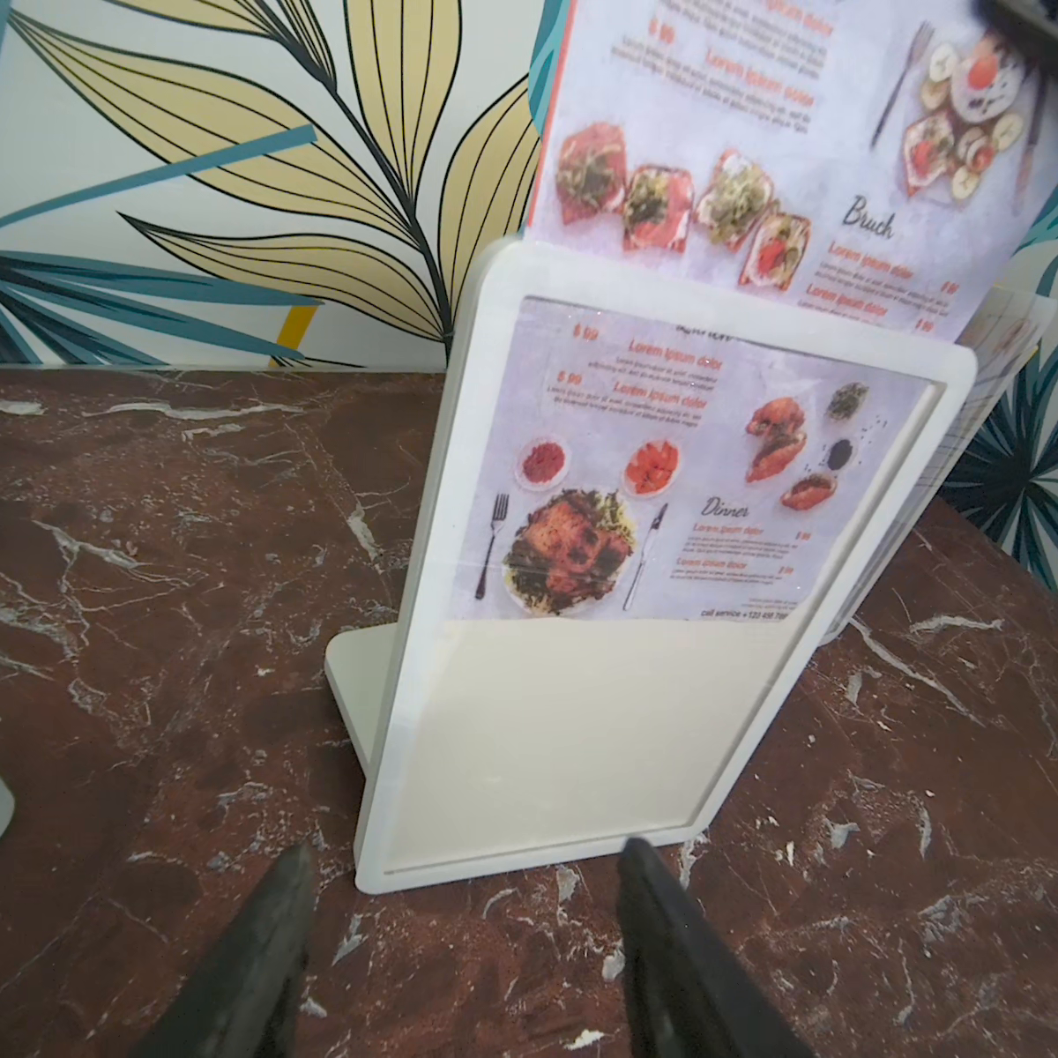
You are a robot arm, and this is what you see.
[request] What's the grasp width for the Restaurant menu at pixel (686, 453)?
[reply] Approx. 8.6 centimeters
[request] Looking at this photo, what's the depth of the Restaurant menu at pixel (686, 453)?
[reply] Approx. 16.9 centimeters
